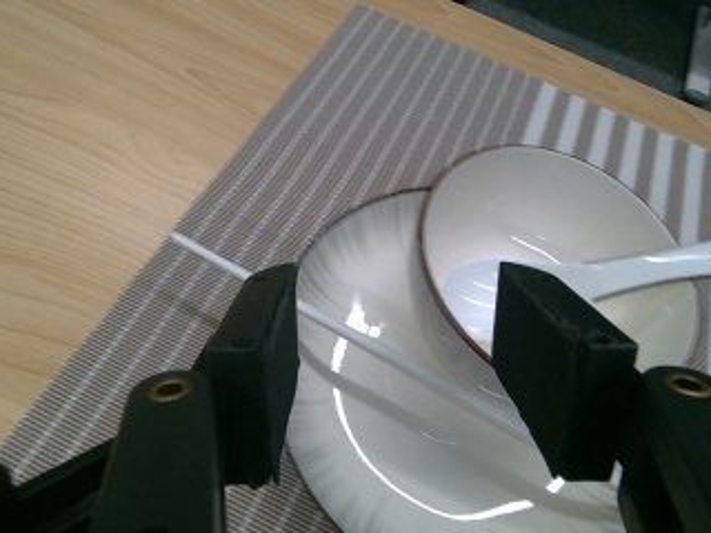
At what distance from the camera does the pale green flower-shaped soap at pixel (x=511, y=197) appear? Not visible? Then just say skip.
skip
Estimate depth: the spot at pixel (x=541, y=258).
Approx. 22.6 cm
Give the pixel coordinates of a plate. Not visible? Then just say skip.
(x=365, y=443)
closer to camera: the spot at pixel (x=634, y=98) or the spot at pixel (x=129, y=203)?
The spot at pixel (x=129, y=203)
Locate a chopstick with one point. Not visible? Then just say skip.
(x=387, y=356)
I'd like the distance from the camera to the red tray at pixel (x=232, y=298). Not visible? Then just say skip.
skip
